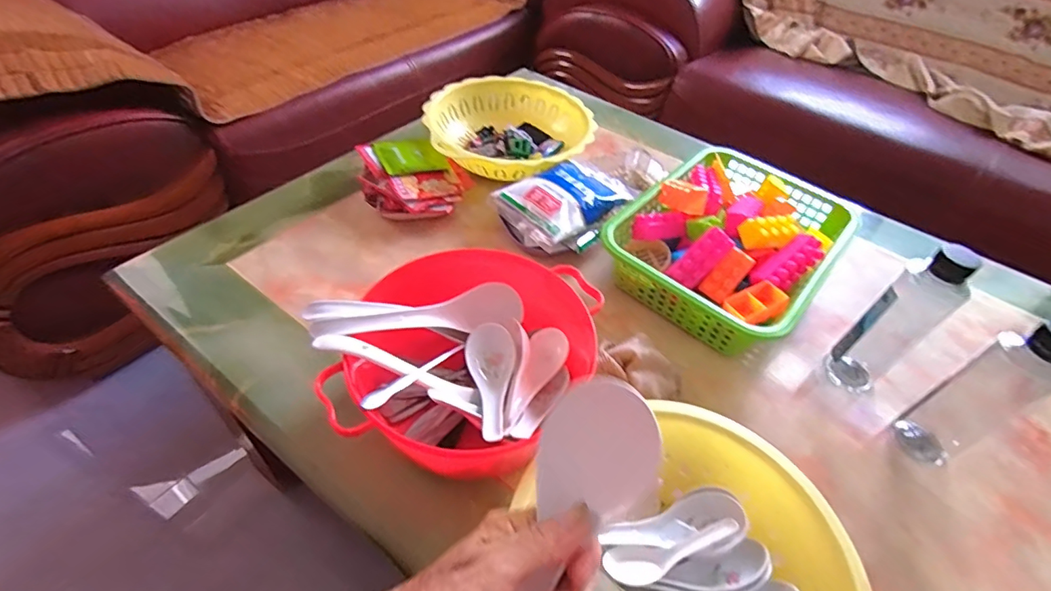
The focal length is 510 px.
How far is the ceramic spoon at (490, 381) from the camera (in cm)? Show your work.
Opposite edges: (490, 322), (490, 442)
Physical size across the view ≈ 11.0 cm
Size in the image = 442 - 322 = 120 px
Distance = focal length × physical size / size in the image = 510 × 11.0 / 120 = 46.8 cm
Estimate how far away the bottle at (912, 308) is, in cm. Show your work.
Opposite edges: (830, 380), (973, 252)
Physical size across the view ≈ 18.9 cm
Size in the image = √((973 - 830)² + (380 - 252)²) = 192 px
Distance = focal length × physical size / size in the image = 510 × 18.9 / 192 = 50.2 cm
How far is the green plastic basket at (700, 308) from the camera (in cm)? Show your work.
Opposite edges: (623, 207), (800, 319)
Physical size across the view ≈ 25.7 cm
Size in the image = √((800 - 623)² + (319 - 207)²) = 209 px
Distance = focal length × physical size / size in the image = 510 × 25.7 / 209 = 62.7 cm
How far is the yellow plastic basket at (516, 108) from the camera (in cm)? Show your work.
Opposite edges: (424, 126), (597, 126)
Physical size across the view ≈ 26.6 cm
Size in the image = 597 - 424 = 173 px
Distance = focal length × physical size / size in the image = 510 × 26.6 / 173 = 78.4 cm
